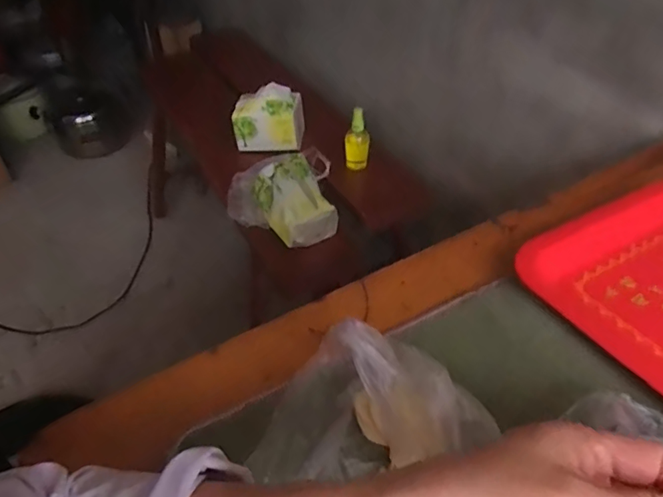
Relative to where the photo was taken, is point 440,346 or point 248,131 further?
point 248,131

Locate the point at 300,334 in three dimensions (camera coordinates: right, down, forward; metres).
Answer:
(-0.028, 0.078, 0.463)

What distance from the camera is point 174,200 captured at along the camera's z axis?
1.670m

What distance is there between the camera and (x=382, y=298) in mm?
494

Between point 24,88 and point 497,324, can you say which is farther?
point 24,88

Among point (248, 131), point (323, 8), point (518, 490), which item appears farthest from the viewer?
point (323, 8)

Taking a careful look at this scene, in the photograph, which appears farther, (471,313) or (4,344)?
(4,344)

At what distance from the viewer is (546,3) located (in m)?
0.861

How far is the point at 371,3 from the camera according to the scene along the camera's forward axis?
4.107 ft

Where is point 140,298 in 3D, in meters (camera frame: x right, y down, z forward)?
(-0.532, 0.139, 1.426)

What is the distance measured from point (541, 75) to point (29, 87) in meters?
1.686

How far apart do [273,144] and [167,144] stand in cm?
61.0

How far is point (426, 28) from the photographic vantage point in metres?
1.103

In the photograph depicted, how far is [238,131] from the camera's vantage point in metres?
1.044

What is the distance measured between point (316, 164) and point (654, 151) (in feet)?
1.852

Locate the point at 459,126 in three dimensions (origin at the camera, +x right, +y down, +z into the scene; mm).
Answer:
(253, -240, 1016)

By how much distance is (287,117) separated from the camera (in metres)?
1.025

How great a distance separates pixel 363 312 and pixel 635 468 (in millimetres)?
295

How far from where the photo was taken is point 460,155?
1.013 m

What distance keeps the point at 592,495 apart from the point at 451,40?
1.020 metres

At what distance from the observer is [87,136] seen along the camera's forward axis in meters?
1.882

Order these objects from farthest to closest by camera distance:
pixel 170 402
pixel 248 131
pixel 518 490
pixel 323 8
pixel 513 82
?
pixel 323 8, pixel 248 131, pixel 513 82, pixel 170 402, pixel 518 490

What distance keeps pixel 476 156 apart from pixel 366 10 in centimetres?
51.9
